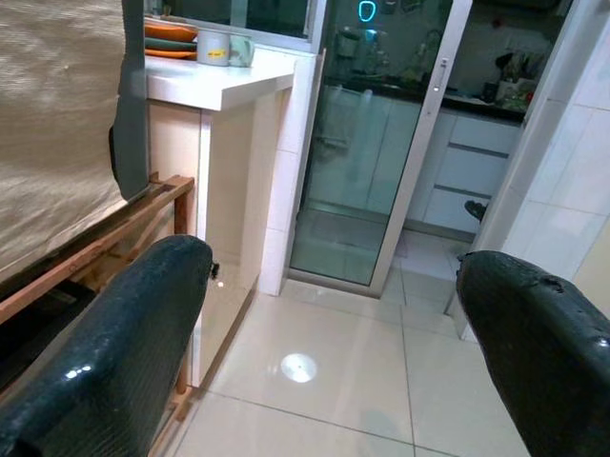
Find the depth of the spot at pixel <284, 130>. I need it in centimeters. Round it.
I'd say 110 cm.
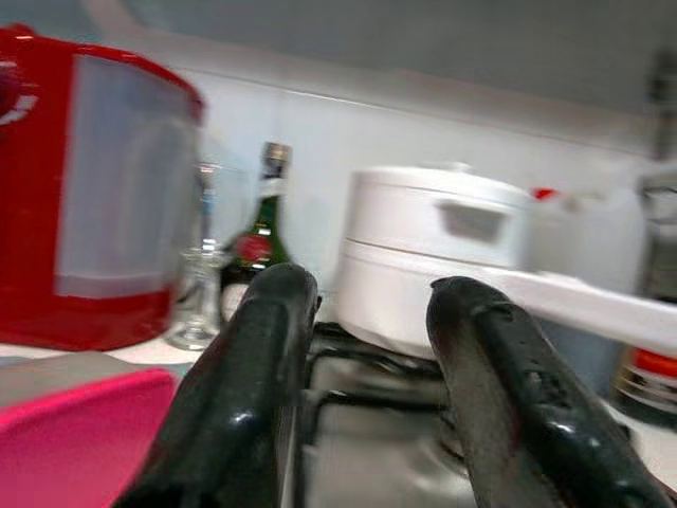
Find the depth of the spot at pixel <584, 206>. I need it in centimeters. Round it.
I'd say 49 cm.
